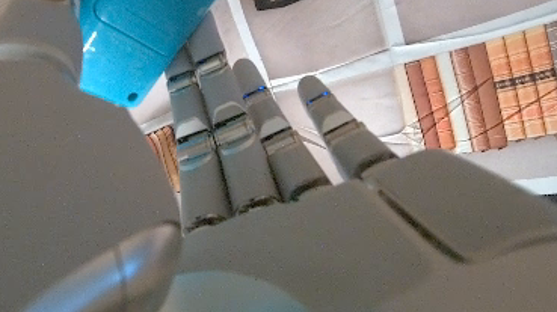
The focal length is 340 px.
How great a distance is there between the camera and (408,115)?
0.423 metres

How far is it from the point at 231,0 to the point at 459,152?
0.316 meters

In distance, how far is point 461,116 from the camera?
41.2cm

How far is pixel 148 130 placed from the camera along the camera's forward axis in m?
0.562

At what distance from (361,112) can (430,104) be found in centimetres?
7.0

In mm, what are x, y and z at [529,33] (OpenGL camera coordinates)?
(235, 111, -376)

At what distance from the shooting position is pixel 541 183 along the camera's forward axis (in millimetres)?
411

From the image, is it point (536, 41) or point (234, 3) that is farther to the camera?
point (234, 3)

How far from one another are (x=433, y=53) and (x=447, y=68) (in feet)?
0.066

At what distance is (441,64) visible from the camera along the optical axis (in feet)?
1.321

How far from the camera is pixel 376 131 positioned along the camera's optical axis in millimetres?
438

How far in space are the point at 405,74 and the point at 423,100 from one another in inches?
1.28

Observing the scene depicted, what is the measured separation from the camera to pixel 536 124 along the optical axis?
1.303 ft

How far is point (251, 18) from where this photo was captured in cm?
43.7

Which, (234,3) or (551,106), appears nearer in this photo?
(551,106)

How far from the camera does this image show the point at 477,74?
397 mm

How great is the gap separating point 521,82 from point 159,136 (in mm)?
473

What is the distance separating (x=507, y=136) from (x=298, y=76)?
0.222m

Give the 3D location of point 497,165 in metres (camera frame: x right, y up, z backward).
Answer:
(0.223, -0.005, -0.417)

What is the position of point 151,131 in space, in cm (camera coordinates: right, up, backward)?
(-22.4, 3.8, -56.0)
